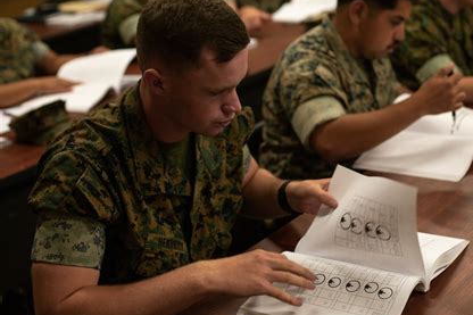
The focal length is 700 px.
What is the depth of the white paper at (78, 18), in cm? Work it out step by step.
Endpoints: (44, 20), (104, 17)
Actual size ≈ 33.5 cm
Size in the image = √((104 - 44)² + (20 - 17)²) = 60 px
Depth = focal length × actual size / size in the image = 700 × 33.5 / 60 = 390.8 cm
